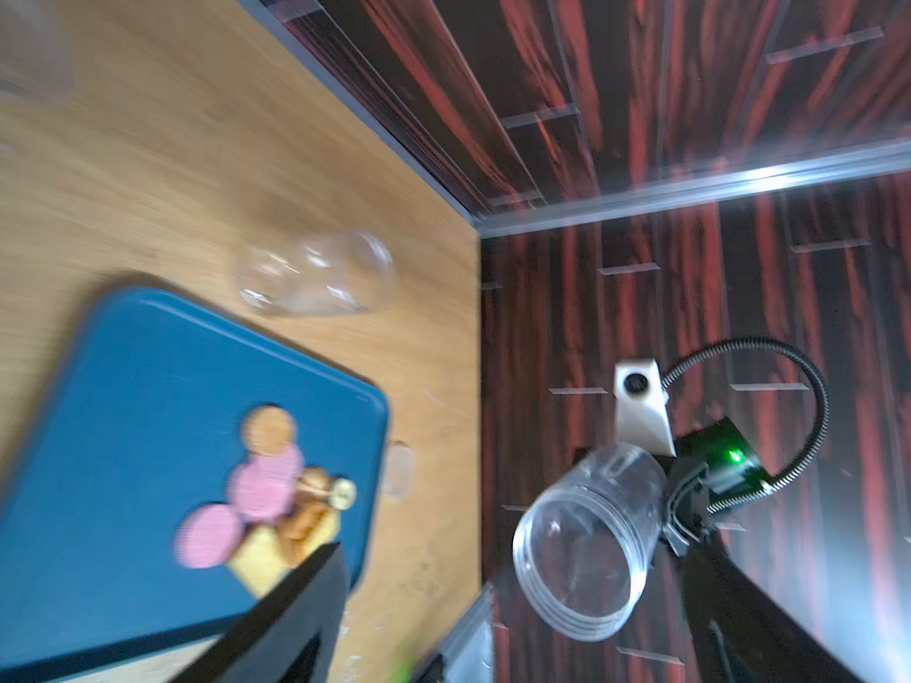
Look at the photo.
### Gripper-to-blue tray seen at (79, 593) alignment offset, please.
26.0 cm left, 14.1 cm down.

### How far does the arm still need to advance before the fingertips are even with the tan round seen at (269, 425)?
21.7 cm.

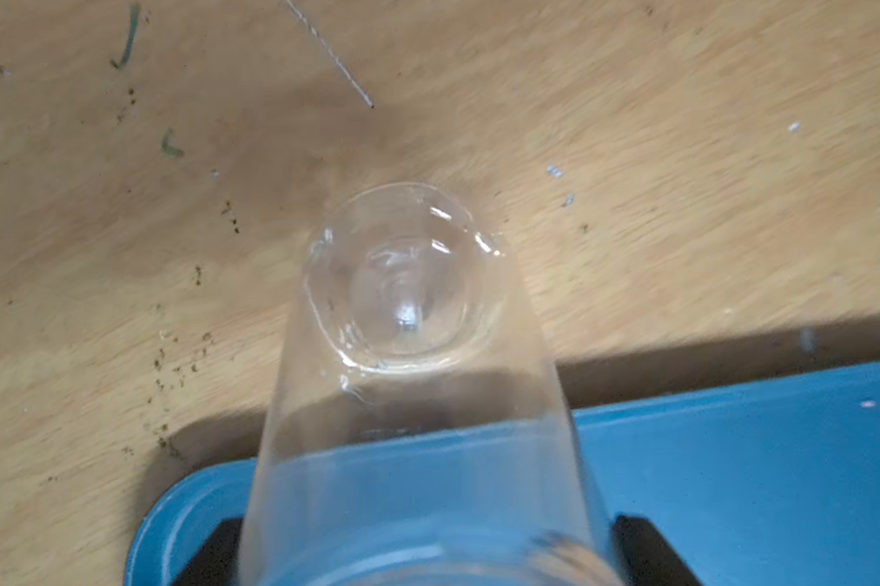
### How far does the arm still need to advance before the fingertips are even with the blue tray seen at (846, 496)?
7.7 cm.

